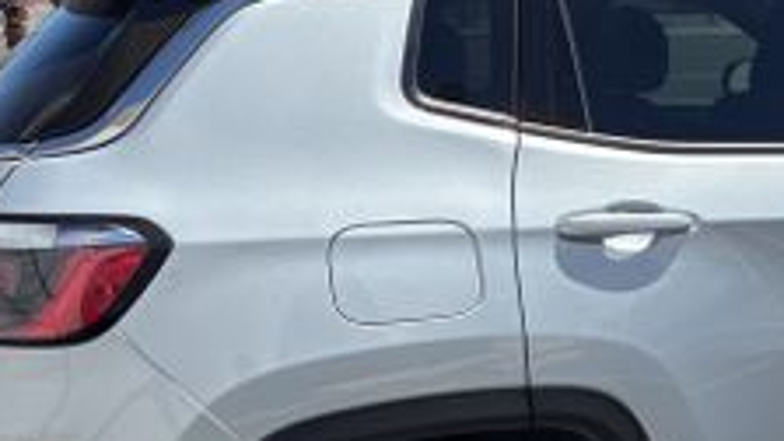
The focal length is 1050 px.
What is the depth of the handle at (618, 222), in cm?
168.3
